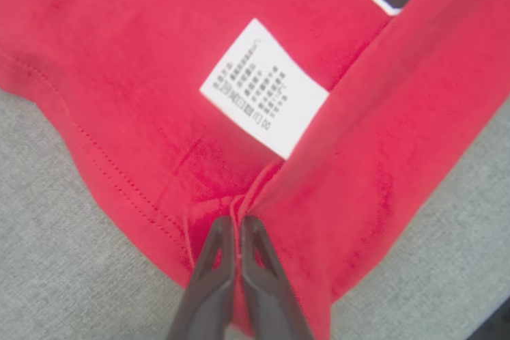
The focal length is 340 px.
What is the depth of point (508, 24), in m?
0.136
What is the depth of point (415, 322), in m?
0.136
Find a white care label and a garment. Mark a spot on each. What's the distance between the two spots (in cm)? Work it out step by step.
White care label: pixel (258, 87), depth: about 13.2 cm
Garment: pixel (97, 25), depth: about 14.0 cm
Gap across the image: about 7.2 cm
Depth gap = 14.0 - 13.2 = 0.8 cm
Distance = sqrt(gap across the image^2 + depth gap^2) = sqrt(7.2^2 + 0.8^2) = 7.2 cm
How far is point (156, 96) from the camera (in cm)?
13.9
